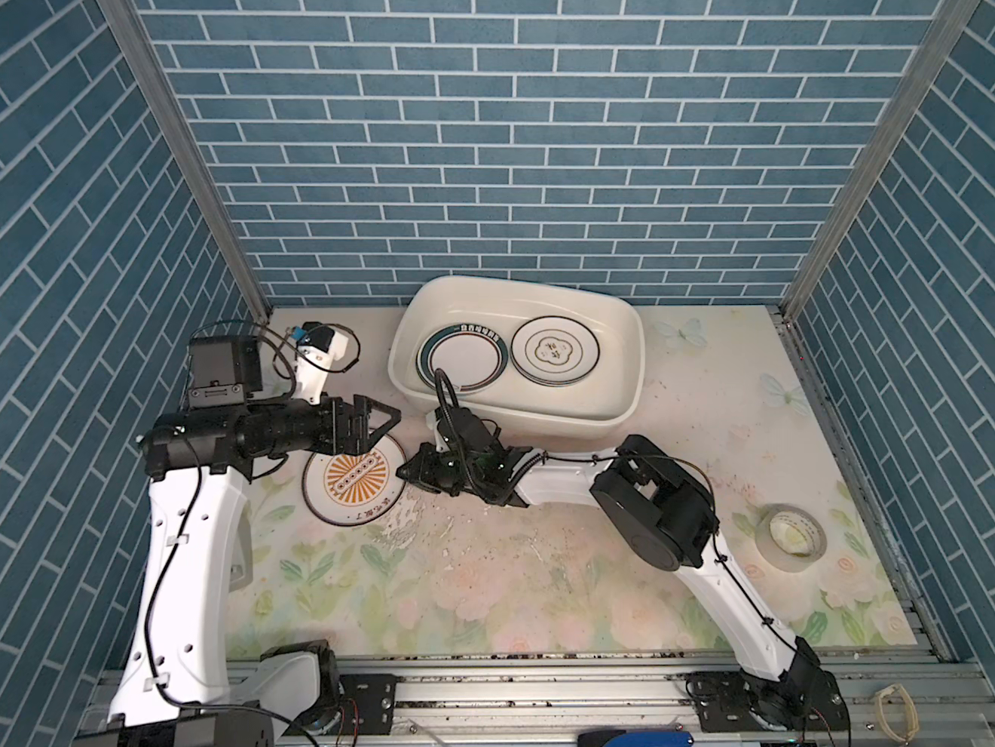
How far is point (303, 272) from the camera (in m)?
1.202
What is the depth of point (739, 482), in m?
0.974
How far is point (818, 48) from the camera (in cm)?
85.7
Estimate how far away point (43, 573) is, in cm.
67.1
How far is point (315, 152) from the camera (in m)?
0.982
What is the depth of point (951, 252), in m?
0.823
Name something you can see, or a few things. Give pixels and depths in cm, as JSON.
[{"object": "rubber band loop", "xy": [887, 689], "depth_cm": 74.5}]
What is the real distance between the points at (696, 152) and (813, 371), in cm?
55.1
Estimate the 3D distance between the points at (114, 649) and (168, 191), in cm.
72.0
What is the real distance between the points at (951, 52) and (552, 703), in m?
1.118
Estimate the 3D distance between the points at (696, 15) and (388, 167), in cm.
55.3
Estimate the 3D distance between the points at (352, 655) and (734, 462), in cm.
71.1
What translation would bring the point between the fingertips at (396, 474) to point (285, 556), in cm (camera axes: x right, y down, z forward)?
-16.4, 11.6, -7.3
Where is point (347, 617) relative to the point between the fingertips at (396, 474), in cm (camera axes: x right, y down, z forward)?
-4.8, 18.6, -13.2
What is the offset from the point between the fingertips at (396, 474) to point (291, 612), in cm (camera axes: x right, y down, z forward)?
-13.5, 18.2, -12.3
